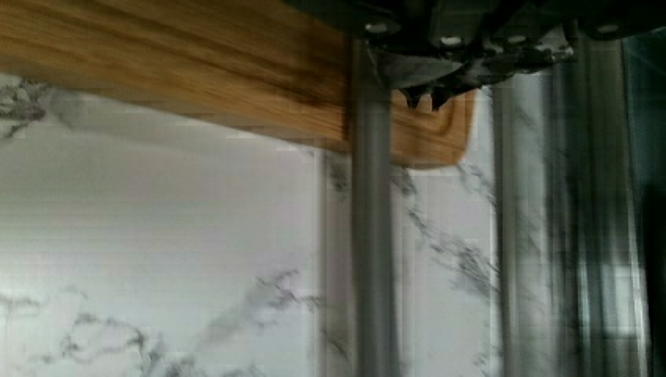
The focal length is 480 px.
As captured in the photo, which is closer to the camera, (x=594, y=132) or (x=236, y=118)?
(x=236, y=118)

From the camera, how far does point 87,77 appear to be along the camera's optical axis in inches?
5.97

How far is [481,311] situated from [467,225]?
4.9cm

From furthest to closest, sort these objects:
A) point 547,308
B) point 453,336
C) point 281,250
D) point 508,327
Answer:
1. point 547,308
2. point 508,327
3. point 453,336
4. point 281,250

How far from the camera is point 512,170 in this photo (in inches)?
12.09

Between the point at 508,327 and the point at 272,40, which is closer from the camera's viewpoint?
the point at 272,40

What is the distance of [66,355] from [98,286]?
22 millimetres

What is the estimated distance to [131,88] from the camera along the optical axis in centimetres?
15.9

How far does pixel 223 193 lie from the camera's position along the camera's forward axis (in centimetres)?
19.1

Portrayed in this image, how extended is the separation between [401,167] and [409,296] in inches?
2.59

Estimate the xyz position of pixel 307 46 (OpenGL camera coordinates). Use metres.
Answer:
(-0.014, 0.057, -0.202)

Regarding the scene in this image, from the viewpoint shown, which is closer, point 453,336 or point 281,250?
point 281,250

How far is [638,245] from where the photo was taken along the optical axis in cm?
29.1

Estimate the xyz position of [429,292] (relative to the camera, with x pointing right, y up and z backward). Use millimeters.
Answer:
(47, -57, -254)

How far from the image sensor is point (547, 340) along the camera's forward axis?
12.08 inches

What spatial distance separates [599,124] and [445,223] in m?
0.129

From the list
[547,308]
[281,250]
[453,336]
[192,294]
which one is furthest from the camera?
[547,308]

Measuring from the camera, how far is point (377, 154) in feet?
0.657

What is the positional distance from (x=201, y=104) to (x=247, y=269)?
67 mm

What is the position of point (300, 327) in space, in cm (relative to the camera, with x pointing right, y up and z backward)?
(-1.7, -6.1, -20.4)

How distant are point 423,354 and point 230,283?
0.114 meters

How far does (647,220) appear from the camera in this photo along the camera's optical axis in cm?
33.0

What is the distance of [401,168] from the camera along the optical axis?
0.829 ft
